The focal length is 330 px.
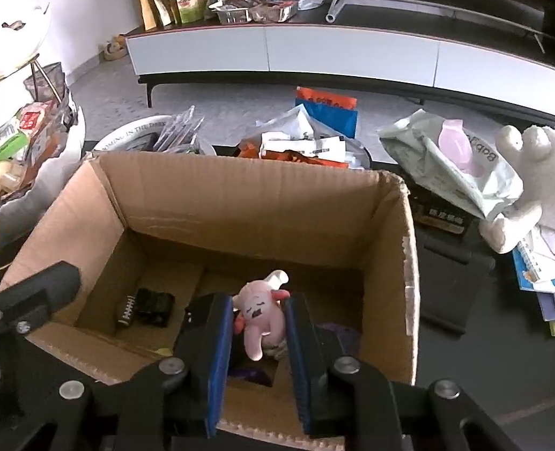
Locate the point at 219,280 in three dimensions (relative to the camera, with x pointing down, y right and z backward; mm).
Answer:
(52, -55, -309)

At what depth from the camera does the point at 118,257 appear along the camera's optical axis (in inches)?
10.41

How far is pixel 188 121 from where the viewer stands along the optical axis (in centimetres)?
38.0

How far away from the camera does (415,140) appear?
0.295 m

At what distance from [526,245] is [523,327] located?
0.087 metres

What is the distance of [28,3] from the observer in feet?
4.555

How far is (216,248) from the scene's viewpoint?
0.245 meters

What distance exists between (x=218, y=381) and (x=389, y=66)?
123.8 centimetres

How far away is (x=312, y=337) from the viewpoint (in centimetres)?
9.4

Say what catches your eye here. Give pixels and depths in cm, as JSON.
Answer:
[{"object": "wipes pack", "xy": [449, 168], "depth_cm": 26.5}, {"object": "open cardboard box", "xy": [245, 170], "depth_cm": 20.5}, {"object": "black stand", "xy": [454, 261], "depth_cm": 27.2}, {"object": "small dark toy car", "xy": [155, 306], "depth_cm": 27.2}]

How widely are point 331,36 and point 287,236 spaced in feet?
3.513

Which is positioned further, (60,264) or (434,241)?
(434,241)

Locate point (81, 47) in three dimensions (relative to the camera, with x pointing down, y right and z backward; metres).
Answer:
(-1.429, -1.559, -2.022)

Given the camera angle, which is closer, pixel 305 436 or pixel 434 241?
pixel 305 436

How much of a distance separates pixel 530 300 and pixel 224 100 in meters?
1.448

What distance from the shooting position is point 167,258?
31.8cm

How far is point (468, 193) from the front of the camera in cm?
25.2

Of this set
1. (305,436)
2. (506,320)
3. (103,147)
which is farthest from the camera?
(103,147)
